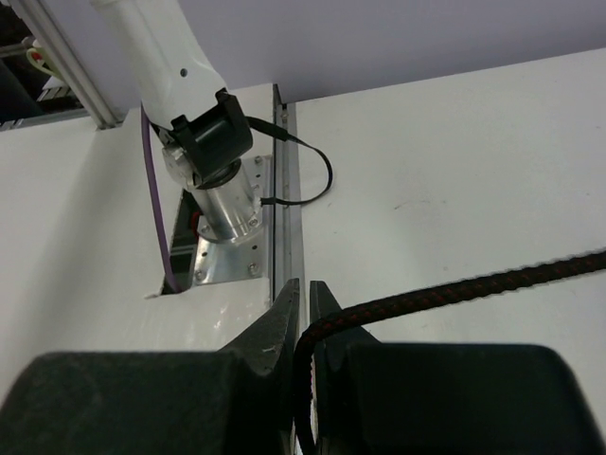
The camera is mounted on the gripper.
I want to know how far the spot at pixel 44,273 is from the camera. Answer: 46.3 centimeters.
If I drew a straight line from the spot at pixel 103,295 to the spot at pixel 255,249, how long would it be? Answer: 18.3 centimeters.
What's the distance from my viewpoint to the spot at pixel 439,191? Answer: 44.5 centimeters.
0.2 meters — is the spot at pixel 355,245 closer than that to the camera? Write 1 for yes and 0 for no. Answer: 0
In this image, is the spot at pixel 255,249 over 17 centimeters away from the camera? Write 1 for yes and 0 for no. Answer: 1
